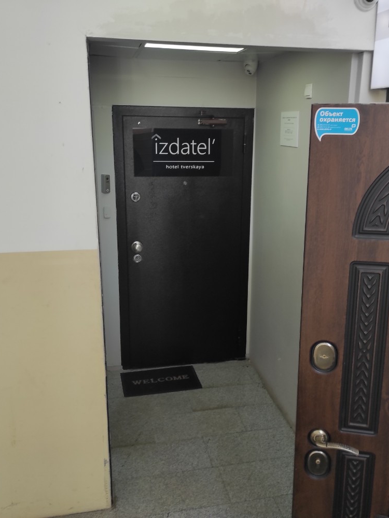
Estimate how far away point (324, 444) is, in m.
1.54
